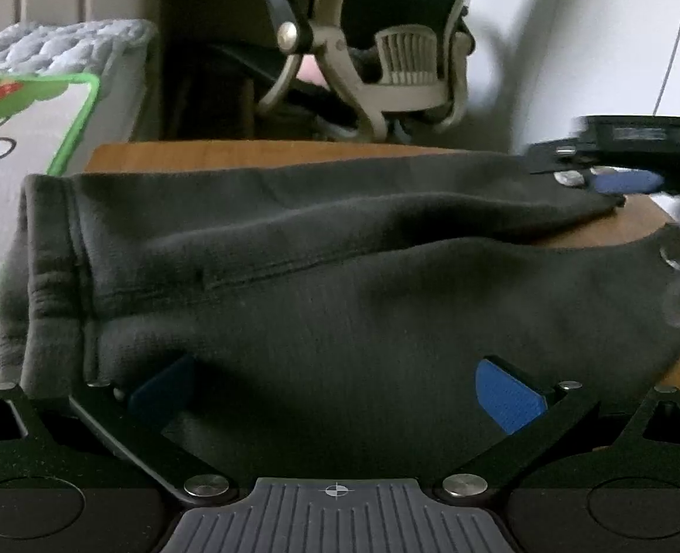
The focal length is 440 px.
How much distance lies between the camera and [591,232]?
280 mm

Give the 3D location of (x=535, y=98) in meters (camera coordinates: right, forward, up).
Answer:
(0.493, 0.961, 0.440)

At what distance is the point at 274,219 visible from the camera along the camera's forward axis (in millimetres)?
206

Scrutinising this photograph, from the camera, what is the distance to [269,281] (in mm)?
181

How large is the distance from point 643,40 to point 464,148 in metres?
0.710

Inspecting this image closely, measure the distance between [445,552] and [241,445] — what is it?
3.81 inches

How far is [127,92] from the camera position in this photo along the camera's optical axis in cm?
62.8

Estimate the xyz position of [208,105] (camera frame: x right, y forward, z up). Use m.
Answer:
(-0.465, 1.414, 0.597)

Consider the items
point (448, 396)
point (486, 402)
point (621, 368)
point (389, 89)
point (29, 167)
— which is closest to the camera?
point (486, 402)

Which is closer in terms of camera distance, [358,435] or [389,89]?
[358,435]

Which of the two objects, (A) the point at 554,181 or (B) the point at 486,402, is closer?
(B) the point at 486,402

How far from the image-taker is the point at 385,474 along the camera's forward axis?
5.38 inches

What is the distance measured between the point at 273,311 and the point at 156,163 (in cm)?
16.7

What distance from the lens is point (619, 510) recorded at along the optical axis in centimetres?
4.9

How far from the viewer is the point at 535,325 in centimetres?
19.5

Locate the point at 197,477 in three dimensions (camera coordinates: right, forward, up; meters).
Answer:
(-0.023, 0.065, -0.034)

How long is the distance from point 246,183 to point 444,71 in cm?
82.9

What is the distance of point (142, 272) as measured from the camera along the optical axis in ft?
0.550

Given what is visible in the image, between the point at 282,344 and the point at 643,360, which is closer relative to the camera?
the point at 282,344

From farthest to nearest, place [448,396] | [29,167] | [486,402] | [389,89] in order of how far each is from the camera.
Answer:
1. [389,89]
2. [29,167]
3. [448,396]
4. [486,402]

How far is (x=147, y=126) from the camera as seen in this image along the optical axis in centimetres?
93.4

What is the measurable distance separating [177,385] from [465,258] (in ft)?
0.480

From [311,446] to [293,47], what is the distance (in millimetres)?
644
